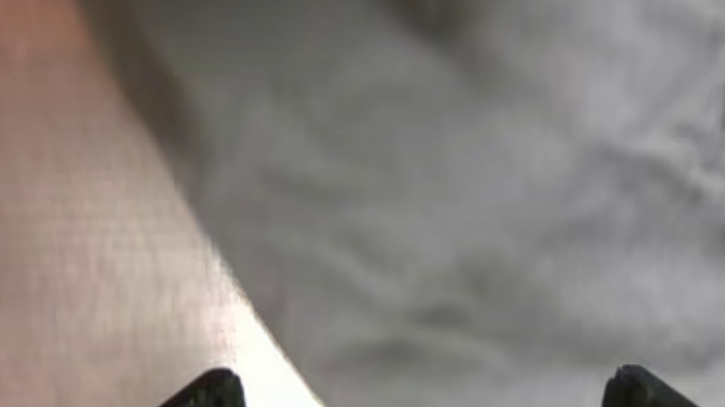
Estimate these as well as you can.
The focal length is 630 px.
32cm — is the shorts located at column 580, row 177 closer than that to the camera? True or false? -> true
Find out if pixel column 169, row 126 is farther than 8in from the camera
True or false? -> false
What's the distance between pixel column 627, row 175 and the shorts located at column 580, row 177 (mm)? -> 17mm
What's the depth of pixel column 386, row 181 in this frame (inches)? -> 7.0in
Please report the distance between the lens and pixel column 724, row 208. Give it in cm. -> 20.7cm
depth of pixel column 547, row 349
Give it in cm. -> 21.0cm
